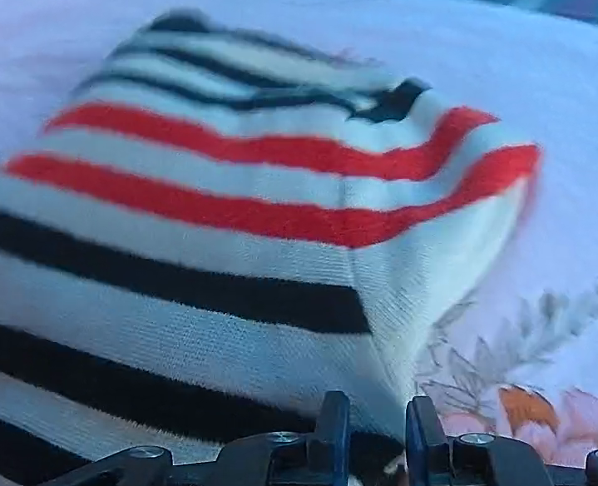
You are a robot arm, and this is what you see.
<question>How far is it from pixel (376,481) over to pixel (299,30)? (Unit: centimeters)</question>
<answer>Approximately 29.2 cm</answer>
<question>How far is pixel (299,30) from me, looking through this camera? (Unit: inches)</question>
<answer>Approximately 14.1 in</answer>
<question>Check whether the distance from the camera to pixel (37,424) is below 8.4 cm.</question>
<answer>No</answer>
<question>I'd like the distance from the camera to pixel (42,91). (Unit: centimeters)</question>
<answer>Approximately 35.2 cm</answer>
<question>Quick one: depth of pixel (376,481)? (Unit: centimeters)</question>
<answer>Approximately 13.0 cm</answer>
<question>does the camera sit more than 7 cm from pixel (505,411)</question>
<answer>Yes</answer>
